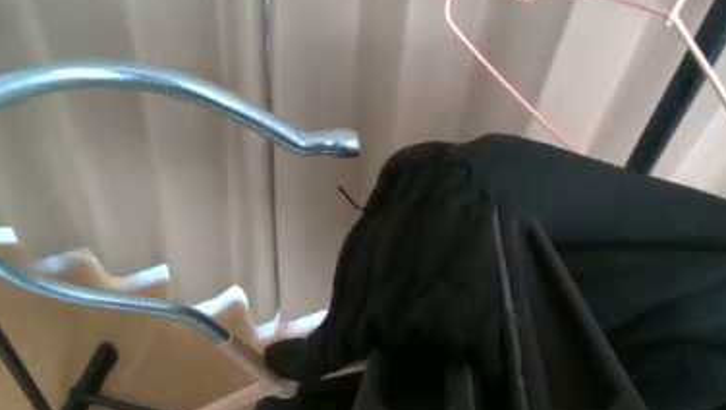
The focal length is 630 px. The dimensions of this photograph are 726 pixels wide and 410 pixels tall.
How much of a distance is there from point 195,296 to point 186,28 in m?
0.704

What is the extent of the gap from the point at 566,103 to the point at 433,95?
19.4cm

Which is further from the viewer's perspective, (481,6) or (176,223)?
(176,223)

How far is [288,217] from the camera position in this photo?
119.8 cm

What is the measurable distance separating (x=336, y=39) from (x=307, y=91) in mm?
111

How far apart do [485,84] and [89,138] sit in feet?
2.292

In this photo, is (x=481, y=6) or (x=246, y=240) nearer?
(x=481, y=6)

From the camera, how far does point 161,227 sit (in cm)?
128.4

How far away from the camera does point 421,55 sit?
0.876 metres

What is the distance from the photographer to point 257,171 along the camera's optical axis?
111.2 centimetres

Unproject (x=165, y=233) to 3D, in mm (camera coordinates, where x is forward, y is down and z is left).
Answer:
(1292, 59, 395)

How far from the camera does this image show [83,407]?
1304 millimetres

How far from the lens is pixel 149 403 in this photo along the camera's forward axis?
4.360ft

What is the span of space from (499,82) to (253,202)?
0.515m

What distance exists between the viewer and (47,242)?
142.5 cm

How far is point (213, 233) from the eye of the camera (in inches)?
49.52

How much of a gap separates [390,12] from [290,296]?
75.0cm

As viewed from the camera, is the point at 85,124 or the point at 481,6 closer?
the point at 481,6

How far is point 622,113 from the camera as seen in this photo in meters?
0.861

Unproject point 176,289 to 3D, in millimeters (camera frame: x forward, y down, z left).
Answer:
(1435, 192, 417)

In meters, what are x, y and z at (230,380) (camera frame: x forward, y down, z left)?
(1.380, 0.389, 0.289)
